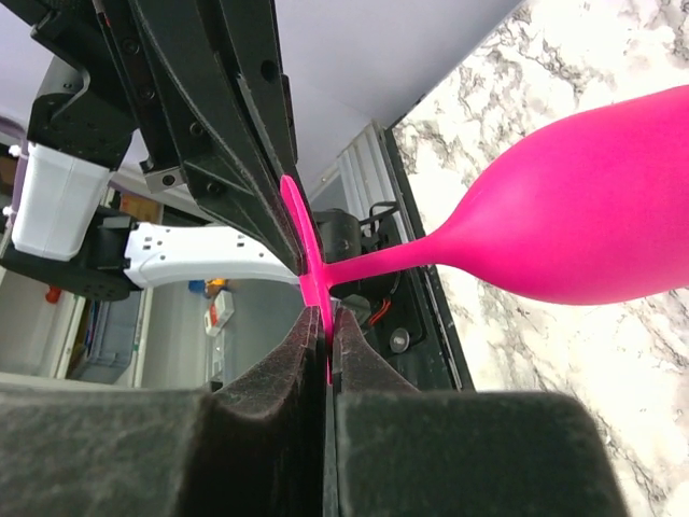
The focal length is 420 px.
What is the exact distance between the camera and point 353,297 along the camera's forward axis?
54.6cm

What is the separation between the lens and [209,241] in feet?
1.521

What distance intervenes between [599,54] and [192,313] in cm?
256.1

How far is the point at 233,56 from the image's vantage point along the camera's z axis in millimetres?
165

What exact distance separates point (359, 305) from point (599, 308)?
0.923 ft

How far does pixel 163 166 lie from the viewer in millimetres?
206

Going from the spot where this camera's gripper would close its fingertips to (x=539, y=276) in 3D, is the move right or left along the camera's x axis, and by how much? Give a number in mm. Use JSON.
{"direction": "right", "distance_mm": 74}

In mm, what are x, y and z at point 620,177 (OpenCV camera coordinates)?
(90, -28, 137)

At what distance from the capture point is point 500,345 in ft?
1.375

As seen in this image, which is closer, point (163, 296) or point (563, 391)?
point (563, 391)

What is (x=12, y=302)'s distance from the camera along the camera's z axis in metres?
1.929

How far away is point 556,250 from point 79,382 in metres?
2.071

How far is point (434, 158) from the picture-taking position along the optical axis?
1.876 feet

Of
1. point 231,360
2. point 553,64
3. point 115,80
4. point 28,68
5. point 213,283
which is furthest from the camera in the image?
point 213,283

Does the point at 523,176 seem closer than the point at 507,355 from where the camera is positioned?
Yes

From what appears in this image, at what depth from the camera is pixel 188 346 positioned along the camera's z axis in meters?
2.410

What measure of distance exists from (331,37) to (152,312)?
2162 mm

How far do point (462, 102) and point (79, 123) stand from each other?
0.455 m

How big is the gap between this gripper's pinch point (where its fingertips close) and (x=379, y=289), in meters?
0.393

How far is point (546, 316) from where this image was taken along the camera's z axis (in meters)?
0.393

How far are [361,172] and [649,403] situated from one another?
49.9 centimetres

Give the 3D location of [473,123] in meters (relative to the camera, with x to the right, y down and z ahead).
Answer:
(0.160, -0.176, 0.535)

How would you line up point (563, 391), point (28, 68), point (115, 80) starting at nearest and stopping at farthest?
1. point (115, 80)
2. point (563, 391)
3. point (28, 68)

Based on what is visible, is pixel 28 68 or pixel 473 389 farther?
pixel 28 68

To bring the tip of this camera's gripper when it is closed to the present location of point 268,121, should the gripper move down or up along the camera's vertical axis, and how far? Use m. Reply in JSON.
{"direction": "up", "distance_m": 0.075}

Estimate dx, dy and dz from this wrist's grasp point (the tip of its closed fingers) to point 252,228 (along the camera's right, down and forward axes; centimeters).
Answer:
(-3.7, -3.4, 4.1)

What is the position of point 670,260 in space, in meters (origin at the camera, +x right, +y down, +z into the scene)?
(0.109, 0.000, 0.141)
